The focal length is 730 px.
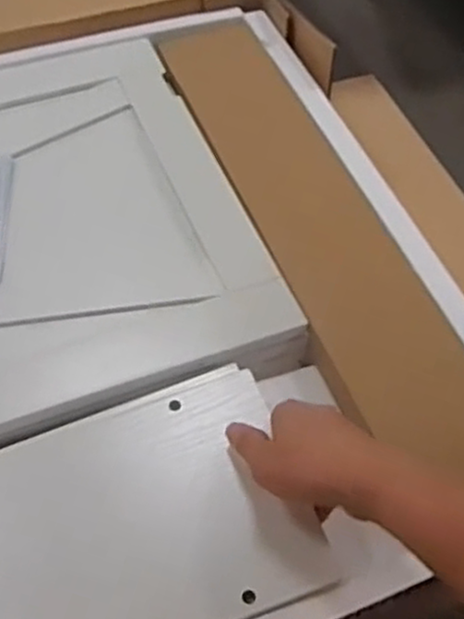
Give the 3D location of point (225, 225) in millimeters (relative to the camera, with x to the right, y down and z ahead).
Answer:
(-6, -72, 636)

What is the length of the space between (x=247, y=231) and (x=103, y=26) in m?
0.324

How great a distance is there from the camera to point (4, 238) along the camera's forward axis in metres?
0.625

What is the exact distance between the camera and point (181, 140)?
2.293 feet

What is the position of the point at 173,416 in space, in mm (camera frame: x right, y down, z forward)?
(-42, 77, 522)

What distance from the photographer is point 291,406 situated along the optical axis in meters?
0.463

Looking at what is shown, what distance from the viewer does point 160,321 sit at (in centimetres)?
59.7

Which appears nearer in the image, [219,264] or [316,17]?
[219,264]

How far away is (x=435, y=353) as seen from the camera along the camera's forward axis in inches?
27.65

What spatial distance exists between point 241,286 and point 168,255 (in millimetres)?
75

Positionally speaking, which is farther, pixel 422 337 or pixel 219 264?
pixel 422 337

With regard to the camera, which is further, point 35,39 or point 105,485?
point 35,39

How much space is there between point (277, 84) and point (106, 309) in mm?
308

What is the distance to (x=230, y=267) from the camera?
61.3 cm

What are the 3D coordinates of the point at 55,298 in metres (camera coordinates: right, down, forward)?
(-0.145, -0.009, 0.598)

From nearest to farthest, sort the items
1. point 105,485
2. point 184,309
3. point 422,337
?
point 105,485 → point 184,309 → point 422,337

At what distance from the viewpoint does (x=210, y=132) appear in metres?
0.726

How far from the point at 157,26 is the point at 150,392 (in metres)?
0.444

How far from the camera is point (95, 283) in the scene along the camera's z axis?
61.3 cm

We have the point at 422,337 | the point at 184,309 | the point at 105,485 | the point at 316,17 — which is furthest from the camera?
the point at 316,17

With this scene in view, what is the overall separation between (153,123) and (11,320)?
251 mm

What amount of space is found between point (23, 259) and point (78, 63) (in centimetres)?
24.7

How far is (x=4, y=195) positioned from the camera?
25.55 inches
